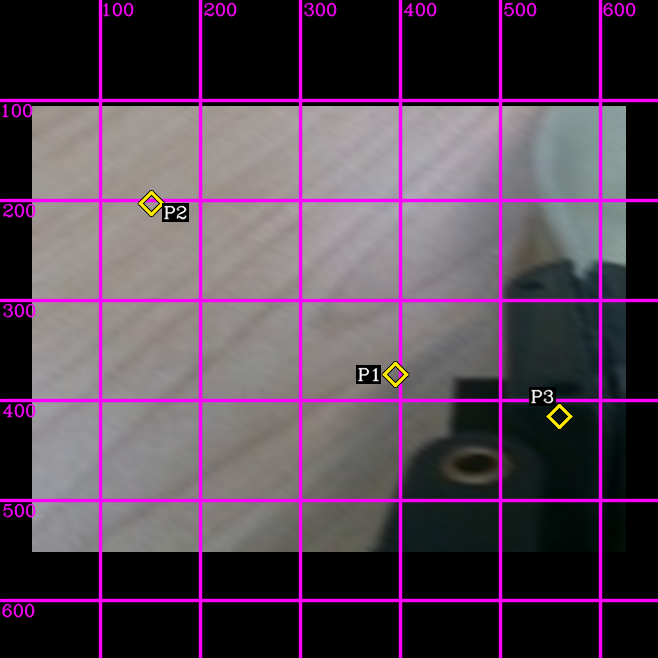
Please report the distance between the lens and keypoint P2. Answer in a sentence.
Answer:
The range from the camera to keypoint P2 is 131 millimetres.
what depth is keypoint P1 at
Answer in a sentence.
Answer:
The distance between the lens and keypoint P1 is 118 millimetres.
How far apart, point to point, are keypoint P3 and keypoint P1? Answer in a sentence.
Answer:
The estimated distance from keypoint P1 to keypoint P3 is 46 millimetres.
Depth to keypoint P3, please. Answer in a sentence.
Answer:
The range from the camera to keypoint P3 is 73 millimetres.
